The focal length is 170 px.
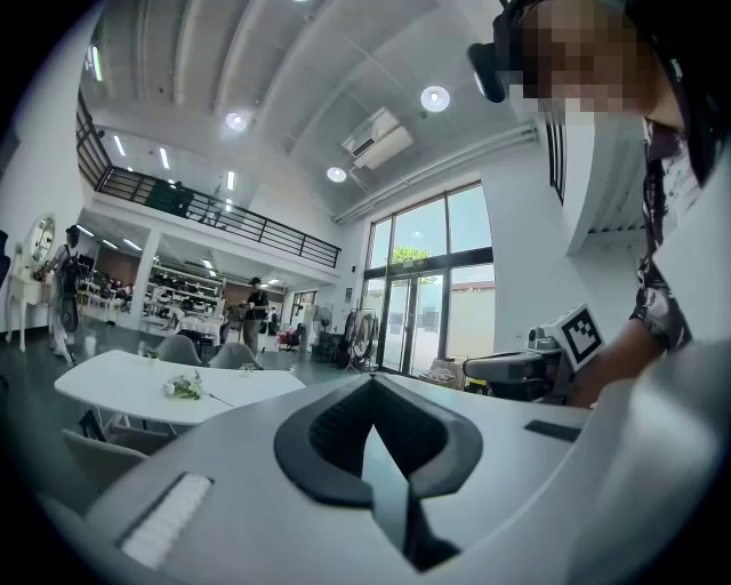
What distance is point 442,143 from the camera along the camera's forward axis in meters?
3.12

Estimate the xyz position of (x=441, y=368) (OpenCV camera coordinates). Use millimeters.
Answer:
(1198, 1292, 2575)

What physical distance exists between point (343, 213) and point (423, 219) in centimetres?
258.2

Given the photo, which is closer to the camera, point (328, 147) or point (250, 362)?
point (250, 362)

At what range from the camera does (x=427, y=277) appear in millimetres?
3718

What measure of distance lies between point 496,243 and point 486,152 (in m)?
2.12

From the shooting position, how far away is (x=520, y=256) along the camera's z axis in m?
2.16

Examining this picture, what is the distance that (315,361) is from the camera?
414.8 cm

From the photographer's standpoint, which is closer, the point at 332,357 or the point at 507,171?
the point at 507,171

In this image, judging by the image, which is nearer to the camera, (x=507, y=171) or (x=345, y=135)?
(x=507, y=171)

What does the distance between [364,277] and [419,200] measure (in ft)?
8.31

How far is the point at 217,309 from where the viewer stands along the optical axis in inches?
136.35

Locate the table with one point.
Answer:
(126, 391)

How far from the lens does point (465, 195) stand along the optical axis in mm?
3260

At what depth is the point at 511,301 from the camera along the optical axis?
2198 mm

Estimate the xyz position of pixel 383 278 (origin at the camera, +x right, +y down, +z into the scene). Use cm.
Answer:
(38.9, -31.3, 452.7)

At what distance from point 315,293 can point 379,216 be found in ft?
11.04

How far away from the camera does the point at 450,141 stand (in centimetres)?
300.7
